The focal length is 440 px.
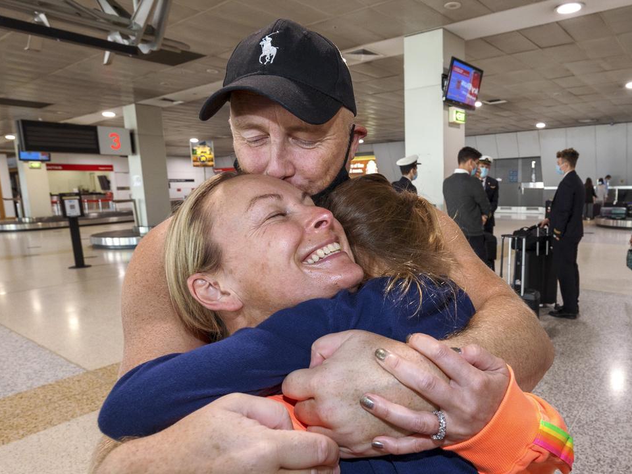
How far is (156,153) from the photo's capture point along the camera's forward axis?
12.9 meters

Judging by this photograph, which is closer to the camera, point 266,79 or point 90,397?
point 266,79

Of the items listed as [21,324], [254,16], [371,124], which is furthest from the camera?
[371,124]

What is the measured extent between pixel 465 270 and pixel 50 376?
147 inches

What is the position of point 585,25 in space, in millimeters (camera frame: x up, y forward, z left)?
(3373, 6851, -4299)

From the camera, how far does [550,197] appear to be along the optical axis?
2132 cm

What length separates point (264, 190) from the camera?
0.98 meters

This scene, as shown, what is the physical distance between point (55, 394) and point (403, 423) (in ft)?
11.5

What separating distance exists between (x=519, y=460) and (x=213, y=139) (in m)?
23.5

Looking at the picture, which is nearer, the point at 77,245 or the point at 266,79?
the point at 266,79

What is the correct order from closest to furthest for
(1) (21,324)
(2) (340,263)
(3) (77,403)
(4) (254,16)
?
(2) (340,263), (3) (77,403), (1) (21,324), (4) (254,16)

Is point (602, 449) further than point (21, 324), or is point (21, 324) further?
point (21, 324)

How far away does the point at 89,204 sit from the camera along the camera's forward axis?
24.5 metres

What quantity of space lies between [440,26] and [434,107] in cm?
117

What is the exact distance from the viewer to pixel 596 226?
49.6 feet

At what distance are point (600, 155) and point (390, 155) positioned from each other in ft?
34.0

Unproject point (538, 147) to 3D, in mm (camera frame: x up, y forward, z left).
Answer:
(4400, 21280, -10996)

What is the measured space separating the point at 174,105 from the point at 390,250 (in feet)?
43.5

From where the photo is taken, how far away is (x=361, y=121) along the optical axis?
54.0 feet

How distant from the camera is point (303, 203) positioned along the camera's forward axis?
102cm

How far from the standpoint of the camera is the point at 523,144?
21694 mm

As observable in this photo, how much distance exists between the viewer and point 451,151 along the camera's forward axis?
7.14m

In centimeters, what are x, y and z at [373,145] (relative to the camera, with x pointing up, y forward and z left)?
(542, 2604, -345)
